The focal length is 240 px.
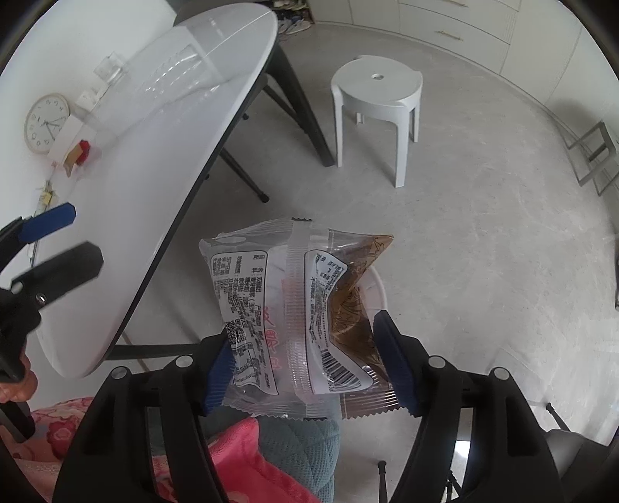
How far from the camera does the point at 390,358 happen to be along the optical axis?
8.0 cm

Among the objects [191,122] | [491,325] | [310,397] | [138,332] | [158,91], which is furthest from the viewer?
[138,332]

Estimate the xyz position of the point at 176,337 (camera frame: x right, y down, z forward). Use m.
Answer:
(-0.665, 0.418, 1.023)

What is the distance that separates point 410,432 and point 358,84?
49.86 inches

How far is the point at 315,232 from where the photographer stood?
96mm

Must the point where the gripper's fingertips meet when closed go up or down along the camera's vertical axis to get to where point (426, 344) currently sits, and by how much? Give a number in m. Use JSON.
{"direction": "down", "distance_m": 0.298}

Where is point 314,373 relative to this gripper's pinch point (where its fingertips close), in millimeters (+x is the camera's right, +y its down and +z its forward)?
(1, 7, -49)

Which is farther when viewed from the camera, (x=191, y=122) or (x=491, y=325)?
(x=491, y=325)

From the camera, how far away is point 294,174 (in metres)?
1.041

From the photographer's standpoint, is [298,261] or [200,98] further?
[200,98]

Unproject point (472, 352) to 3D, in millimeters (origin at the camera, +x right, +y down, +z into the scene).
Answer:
(643, 379, 712)

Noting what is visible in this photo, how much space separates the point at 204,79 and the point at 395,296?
85.7 centimetres

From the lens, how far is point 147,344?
106.5 cm

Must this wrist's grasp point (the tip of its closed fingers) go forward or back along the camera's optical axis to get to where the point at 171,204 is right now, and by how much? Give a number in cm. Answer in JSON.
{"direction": "forward", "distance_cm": 9.0}

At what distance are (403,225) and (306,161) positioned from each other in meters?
0.518

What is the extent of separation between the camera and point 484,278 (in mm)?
759

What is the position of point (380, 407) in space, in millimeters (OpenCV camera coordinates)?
(31, 66, 85)

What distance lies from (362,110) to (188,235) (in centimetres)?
98.9

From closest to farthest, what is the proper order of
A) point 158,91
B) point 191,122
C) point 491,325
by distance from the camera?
point 191,122 < point 158,91 < point 491,325

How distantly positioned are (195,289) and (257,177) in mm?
615

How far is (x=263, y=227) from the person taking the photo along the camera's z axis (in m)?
0.100

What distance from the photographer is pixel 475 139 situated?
86.8cm

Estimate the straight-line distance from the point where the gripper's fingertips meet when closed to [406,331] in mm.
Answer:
800

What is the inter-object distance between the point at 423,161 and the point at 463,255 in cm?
44.3

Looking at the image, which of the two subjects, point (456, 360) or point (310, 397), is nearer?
point (310, 397)

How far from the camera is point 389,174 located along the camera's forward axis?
0.938m

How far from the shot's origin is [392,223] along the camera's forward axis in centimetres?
89.5
